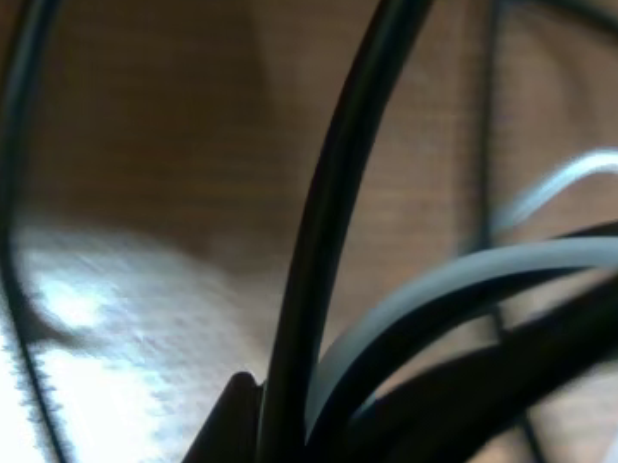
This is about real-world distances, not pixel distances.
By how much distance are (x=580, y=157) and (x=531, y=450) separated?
4.08 inches

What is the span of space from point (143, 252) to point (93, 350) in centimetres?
2.3

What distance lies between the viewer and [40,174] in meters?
0.096

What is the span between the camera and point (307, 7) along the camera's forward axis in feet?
0.340

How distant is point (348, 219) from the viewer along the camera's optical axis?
126mm

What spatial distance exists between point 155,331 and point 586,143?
0.388ft

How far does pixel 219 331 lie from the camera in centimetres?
12.3

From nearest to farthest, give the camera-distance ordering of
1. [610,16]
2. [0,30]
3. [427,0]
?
[0,30], [427,0], [610,16]

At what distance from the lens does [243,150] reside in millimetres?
109

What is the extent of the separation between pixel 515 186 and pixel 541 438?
9.9 cm

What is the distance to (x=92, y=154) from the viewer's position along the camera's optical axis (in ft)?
0.321

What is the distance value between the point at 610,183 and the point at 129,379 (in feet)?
0.448

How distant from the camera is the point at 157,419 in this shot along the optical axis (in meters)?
0.126

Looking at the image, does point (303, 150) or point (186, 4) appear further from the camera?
point (303, 150)

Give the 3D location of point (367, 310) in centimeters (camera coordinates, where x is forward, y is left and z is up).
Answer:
(13.8, -1.4, -1.9)

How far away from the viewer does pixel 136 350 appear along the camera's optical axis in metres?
0.117

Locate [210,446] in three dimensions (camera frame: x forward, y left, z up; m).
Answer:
(0.069, 0.012, -0.026)

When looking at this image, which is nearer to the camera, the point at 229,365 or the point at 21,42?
the point at 21,42

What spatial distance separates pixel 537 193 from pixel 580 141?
0.018 metres

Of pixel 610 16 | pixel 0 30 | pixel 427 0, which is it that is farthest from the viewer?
pixel 610 16

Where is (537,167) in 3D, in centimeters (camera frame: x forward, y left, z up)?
(14.4, -5.9, 1.6)

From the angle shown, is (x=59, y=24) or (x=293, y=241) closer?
(x=59, y=24)

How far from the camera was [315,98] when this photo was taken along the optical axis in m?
0.111
